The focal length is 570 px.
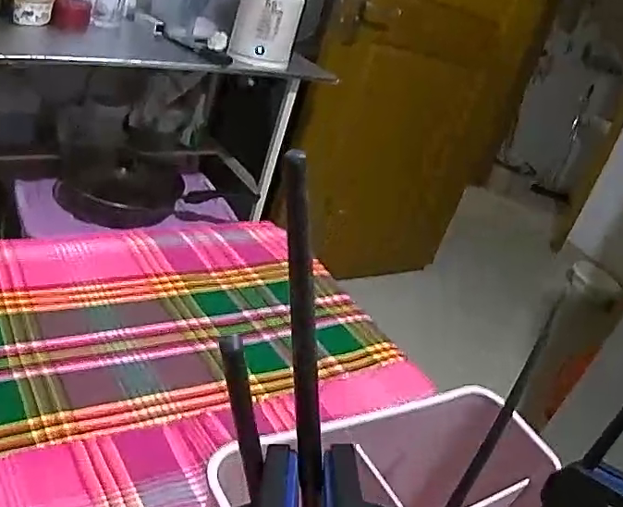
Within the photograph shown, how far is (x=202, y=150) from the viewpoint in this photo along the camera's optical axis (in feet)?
5.163

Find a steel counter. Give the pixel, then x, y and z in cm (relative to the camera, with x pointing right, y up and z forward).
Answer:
[62,47], at (-50.0, 42.7, 102.2)

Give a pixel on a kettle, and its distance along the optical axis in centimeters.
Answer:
(270, 24), 117.0 centimeters

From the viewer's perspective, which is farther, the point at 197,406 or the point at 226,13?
the point at 226,13

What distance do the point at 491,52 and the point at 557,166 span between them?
2.287 metres

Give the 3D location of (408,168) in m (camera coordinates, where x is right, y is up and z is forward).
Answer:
(0.314, 0.279, 1.831)

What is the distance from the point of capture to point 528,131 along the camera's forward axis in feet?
11.460

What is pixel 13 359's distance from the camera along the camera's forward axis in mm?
358

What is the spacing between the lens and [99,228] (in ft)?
4.056

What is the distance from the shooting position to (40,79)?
1270 mm

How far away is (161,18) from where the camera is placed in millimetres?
1331

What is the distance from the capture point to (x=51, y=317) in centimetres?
40.9

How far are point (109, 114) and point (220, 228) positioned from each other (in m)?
0.957

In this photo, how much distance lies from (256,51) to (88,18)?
1.460 feet

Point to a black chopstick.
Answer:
(300,315)

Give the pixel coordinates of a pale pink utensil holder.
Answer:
[421, 441]

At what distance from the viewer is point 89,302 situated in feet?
1.435

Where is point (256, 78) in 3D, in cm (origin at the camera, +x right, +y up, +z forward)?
(-15.6, 50.4, 157.2)

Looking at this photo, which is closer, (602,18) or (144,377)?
(144,377)

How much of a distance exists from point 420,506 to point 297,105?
4.409 ft

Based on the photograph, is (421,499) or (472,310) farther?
(472,310)
